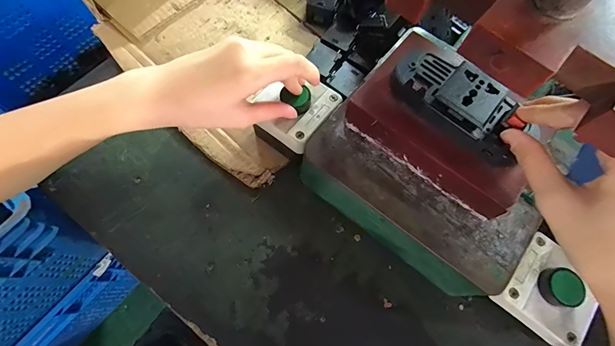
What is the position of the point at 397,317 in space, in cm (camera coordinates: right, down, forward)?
(8.3, 13.3, 29.4)

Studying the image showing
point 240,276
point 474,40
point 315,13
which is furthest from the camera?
point 315,13

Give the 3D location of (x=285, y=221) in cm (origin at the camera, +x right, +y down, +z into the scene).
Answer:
(-2.2, 4.8, 31.9)

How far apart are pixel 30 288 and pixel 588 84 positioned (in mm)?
819

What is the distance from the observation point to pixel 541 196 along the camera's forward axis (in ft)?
0.636

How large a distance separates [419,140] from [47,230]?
23.22 inches

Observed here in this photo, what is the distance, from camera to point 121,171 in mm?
327

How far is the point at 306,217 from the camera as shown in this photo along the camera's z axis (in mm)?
323

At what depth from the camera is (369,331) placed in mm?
290

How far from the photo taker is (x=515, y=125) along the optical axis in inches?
8.60

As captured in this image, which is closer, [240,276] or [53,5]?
[240,276]

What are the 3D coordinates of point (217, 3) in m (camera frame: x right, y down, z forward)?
(-0.112, -0.211, 0.399)

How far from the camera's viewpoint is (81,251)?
2.125 ft

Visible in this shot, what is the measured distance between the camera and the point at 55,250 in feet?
1.874

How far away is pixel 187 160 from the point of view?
338 millimetres

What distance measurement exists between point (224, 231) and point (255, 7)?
0.919 feet

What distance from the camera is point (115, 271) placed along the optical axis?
773 millimetres

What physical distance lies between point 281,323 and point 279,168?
14.8 centimetres

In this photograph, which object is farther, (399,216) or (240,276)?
(240,276)

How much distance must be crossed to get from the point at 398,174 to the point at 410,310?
0.130 metres

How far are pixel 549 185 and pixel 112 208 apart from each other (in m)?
0.361

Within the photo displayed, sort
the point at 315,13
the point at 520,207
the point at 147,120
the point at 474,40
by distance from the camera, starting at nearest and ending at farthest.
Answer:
the point at 474,40 < the point at 147,120 < the point at 520,207 < the point at 315,13

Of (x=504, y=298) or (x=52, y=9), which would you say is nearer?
(x=504, y=298)
